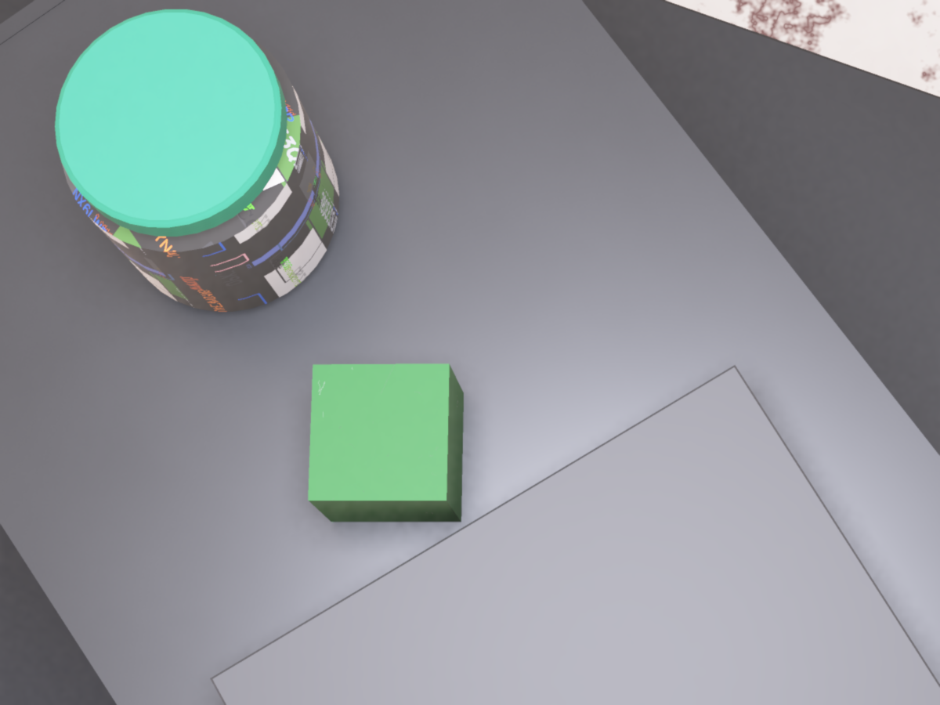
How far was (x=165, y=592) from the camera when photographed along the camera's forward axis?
82.0 cm

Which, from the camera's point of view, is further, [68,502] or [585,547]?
[68,502]

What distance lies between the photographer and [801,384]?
81.3 centimetres

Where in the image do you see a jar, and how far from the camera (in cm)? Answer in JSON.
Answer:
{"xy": [197, 160], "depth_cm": 74.1}

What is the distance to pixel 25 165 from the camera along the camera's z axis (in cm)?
86.6

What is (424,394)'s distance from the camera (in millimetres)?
776

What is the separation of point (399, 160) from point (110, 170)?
0.145 metres

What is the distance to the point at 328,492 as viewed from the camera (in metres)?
0.771

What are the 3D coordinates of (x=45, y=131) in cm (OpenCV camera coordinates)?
(-17.1, -8.9, 86.9)

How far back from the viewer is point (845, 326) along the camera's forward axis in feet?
3.695

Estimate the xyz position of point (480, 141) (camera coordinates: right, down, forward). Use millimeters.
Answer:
(4, -83, 849)

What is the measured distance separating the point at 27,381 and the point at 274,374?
0.099 meters

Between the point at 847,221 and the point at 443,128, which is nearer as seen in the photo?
the point at 443,128

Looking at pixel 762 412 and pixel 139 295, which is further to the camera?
pixel 139 295

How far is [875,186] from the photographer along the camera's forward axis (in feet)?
3.747

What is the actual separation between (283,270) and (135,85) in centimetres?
10.0

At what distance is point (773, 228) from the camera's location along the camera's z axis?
114.3 cm

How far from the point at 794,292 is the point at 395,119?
0.563 ft
